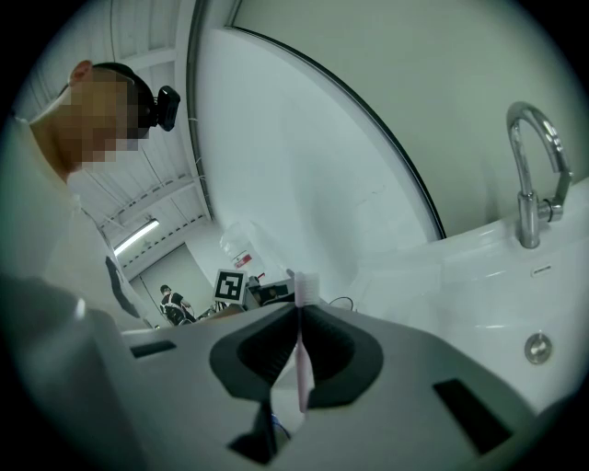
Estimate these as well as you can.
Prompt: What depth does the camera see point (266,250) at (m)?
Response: 1.375

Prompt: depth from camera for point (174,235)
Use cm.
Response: 323.0

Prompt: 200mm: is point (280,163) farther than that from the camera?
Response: yes

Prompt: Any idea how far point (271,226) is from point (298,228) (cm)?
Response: 32.3

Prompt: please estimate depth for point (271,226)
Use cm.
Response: 100.9

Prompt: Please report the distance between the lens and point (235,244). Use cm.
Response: 121.5

